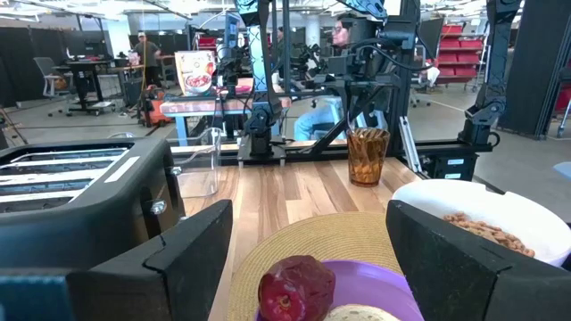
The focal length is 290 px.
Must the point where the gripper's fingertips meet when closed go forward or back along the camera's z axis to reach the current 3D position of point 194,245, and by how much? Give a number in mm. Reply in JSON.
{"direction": "back", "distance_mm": 38}

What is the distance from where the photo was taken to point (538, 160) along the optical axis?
275.9 cm

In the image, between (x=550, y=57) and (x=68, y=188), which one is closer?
(x=68, y=188)

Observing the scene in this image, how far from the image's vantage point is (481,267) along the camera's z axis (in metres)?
0.063

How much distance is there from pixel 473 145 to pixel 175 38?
16.022 ft

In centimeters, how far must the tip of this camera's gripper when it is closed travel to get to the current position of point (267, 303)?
21.2

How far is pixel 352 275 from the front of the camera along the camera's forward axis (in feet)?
1.185

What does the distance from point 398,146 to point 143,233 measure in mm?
674

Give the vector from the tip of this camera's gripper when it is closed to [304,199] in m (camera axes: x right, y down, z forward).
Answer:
(0.025, 0.055, 0.480)

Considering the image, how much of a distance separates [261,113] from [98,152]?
393mm

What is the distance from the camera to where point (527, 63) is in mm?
3109

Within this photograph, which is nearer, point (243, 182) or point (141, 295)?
point (141, 295)

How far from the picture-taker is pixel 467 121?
0.789 meters

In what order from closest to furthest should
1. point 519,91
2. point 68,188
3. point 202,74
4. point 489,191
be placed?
1. point 68,188
2. point 489,191
3. point 202,74
4. point 519,91

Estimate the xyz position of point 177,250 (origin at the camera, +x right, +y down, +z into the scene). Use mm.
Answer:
(-25, 20, 66)

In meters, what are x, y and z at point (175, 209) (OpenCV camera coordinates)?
(-0.158, 0.065, 0.407)

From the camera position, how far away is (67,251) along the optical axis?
0.239 meters

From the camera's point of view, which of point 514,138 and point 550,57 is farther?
point 514,138

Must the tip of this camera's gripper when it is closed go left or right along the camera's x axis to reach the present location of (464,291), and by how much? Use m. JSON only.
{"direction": "right", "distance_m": 0.032}

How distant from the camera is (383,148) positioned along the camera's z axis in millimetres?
611

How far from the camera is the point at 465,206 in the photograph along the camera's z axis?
42.9 cm

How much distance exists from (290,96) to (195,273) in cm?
185.8

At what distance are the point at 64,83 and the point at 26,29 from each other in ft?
3.116

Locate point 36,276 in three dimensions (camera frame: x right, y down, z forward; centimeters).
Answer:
(-3.0, 1.4, 3.4)

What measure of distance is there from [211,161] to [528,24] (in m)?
3.869

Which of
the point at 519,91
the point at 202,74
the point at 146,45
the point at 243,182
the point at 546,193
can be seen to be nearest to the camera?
the point at 243,182

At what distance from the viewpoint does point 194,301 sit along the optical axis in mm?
73
